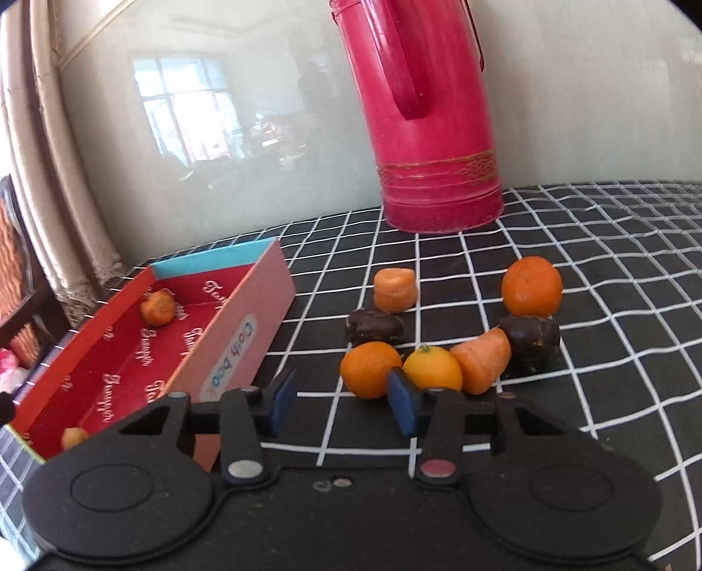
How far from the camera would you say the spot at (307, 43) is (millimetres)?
Looks like 357 millimetres.
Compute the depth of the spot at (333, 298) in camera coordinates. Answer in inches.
That's 10.9 inches.
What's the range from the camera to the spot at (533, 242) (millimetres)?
Roughly 266 millimetres.
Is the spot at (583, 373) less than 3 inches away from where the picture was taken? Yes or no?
no
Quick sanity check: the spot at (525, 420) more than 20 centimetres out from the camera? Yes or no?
no
